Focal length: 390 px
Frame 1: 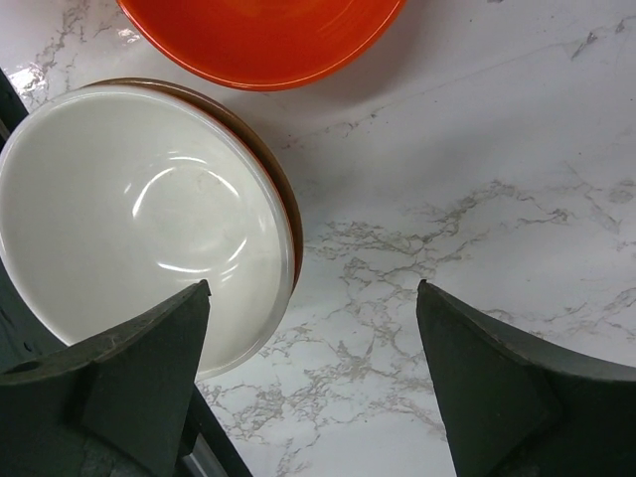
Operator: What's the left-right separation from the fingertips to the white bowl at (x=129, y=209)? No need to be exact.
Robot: Left by 92 millimetres.
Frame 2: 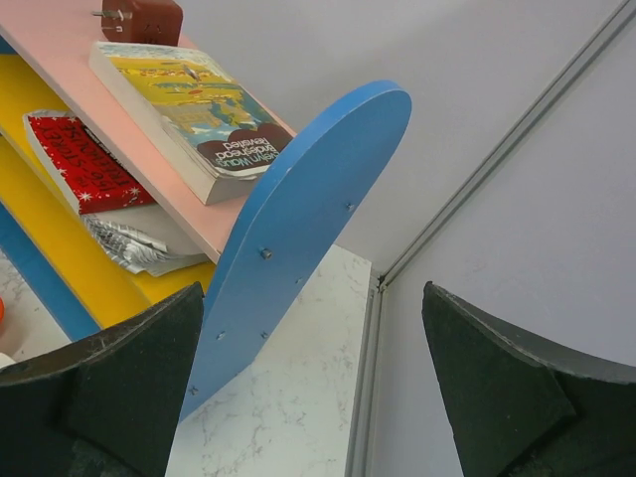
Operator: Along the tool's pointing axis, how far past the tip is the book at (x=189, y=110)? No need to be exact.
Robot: 226 millimetres.
